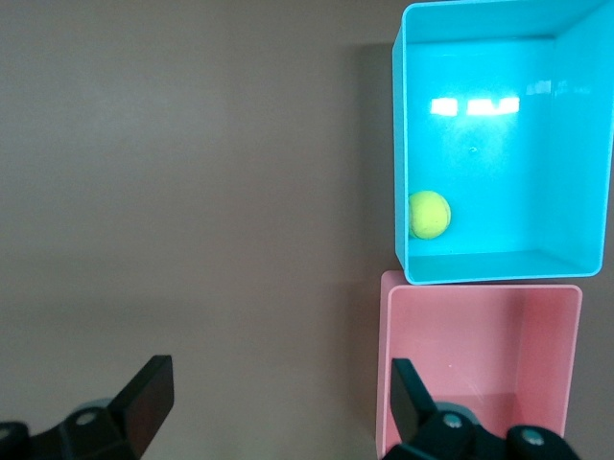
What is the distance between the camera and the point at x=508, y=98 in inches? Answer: Approx. 20.0 inches
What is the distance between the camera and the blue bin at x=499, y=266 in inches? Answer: Approx. 19.3 inches
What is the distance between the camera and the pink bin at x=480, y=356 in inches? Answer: Approx. 22.5 inches
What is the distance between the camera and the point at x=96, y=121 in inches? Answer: Approx. 20.5 inches
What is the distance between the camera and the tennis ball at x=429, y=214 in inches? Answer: Approx. 19.0 inches
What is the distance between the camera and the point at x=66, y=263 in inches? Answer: Approx. 21.9 inches
